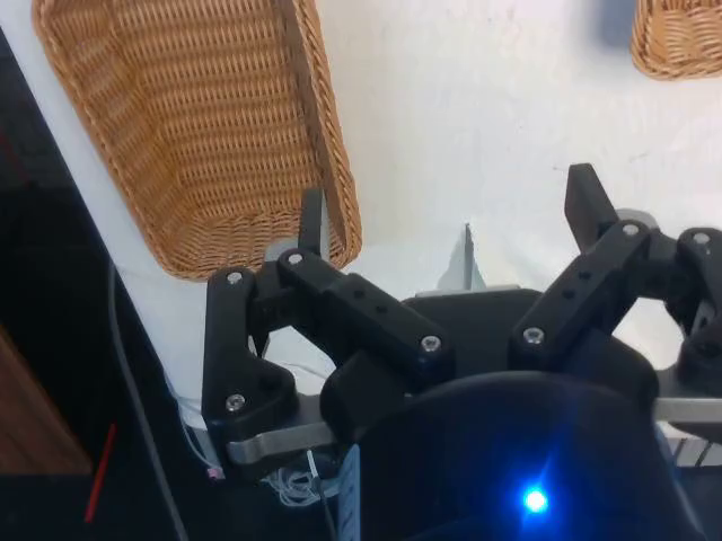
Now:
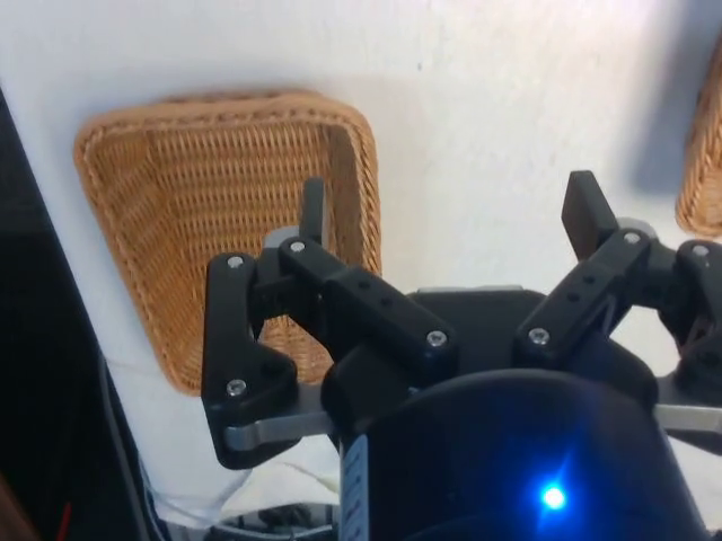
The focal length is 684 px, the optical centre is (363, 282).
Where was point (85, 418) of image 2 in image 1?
[128, 347]
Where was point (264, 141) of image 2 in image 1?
[218, 9]
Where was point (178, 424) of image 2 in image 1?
[188, 324]
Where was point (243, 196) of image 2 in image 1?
[207, 71]
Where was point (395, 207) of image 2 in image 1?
[359, 78]
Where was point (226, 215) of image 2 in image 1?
[194, 93]
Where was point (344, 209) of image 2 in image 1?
[302, 75]
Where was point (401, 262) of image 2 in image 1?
[374, 139]
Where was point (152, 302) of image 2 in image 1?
[131, 180]
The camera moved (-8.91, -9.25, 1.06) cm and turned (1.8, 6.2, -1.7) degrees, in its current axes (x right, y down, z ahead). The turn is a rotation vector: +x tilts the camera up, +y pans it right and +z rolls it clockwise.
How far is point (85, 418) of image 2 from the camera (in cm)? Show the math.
Match in image 1: (128, 347)
Lens distortion: small
With the camera's turn undone = (128, 347) rotated by (-1.8, -6.2, 1.7) degrees = (38, 364)
Parallax in y = 364 - 418 = -54 px
Pixels from centre = 364 - 282 = 82 px
Depth = (focal length * move down - pixels from centre * move ahead) / parallax = (684 * (-9.25) - 82 * 1.06) / (-54) = (-6327 - 86.92) / (-54) = -6413.92 / (-54) = 118.8 cm
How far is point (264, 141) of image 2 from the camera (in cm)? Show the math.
Match in image 1: (218, 9)
Lens distortion: small
With the camera's turn undone = (218, 9) rotated by (-1.8, -6.2, 1.7) degrees = (149, 21)
Parallax in y = 21 - 141 = -120 px
Pixels from centre = 21 - 282 = -261 px
Depth = (focal length * move down - pixels from centre * move ahead) / parallax = (684 * (-9.25) - (-261) * 1.06) / (-120) = (-6327 - (-276.66)) / (-120) = -6050.34 / (-120) = 50.4 cm
